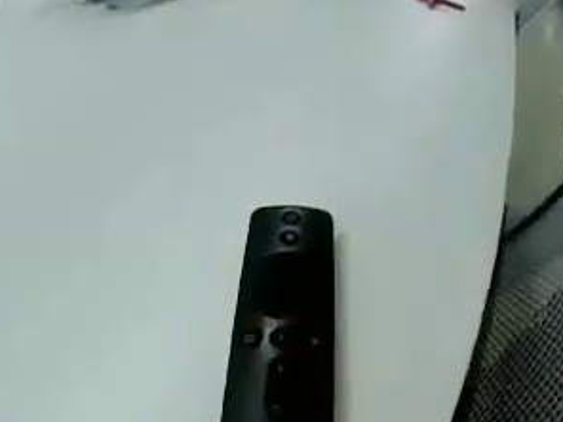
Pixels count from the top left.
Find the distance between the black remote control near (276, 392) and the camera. about 11.6 cm
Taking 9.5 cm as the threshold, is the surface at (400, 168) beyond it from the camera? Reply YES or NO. YES
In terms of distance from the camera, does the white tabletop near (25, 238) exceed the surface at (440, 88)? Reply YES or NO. NO
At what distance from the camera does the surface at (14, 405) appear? about 12.3 cm
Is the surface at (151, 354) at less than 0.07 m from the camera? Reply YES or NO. NO
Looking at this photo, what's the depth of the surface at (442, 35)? about 43.6 cm
